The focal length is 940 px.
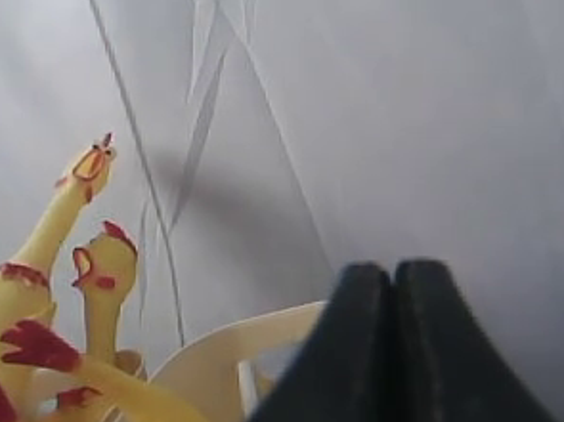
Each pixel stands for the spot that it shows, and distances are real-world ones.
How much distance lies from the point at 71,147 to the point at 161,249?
0.126 metres

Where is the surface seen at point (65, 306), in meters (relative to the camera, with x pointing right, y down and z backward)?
(-0.208, 0.090, -0.978)

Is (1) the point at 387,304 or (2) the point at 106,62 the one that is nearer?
(1) the point at 387,304

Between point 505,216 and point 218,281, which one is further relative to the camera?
point 218,281

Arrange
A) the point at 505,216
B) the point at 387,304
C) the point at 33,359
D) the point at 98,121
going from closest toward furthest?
1. the point at 387,304
2. the point at 33,359
3. the point at 505,216
4. the point at 98,121

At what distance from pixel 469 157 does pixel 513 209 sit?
0.200 ft

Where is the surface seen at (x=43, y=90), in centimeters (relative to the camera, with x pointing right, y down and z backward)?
(-21.8, -11.2, -89.3)

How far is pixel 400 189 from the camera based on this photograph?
0.841 meters

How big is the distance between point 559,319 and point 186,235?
0.352 metres

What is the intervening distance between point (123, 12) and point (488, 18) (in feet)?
1.059

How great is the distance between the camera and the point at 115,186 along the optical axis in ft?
2.985

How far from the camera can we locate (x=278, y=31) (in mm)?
813

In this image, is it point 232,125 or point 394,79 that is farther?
point 232,125

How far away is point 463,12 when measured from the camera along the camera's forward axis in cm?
76.6

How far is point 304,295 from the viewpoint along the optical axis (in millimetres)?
905

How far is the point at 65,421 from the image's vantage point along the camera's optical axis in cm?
72.3

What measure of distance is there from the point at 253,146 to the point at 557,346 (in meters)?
0.330

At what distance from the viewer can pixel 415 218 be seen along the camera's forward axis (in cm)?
84.7

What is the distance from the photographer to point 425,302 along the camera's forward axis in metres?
0.104

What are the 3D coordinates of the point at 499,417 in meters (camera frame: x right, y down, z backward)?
(0.019, 0.017, -0.082)

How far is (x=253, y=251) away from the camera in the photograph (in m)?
0.900

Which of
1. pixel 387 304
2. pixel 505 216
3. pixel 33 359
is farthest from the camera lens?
pixel 505 216
